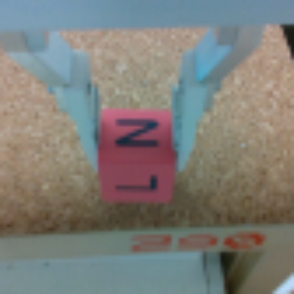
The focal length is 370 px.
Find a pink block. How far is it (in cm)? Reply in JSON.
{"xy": [138, 162], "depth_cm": 18.1}
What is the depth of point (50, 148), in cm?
22.6
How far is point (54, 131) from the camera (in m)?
0.233
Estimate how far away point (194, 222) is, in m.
0.204
